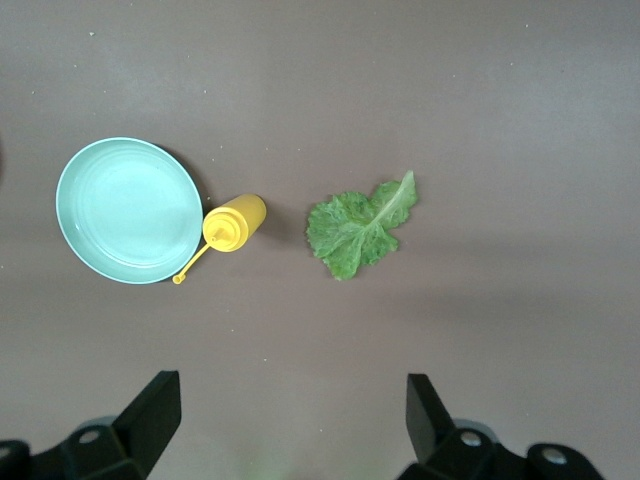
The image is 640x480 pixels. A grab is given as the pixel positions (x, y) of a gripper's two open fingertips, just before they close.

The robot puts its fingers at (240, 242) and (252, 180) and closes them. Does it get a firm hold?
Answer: No

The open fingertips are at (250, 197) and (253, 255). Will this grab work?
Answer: No

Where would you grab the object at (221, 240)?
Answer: [[208, 201], [249, 251]]

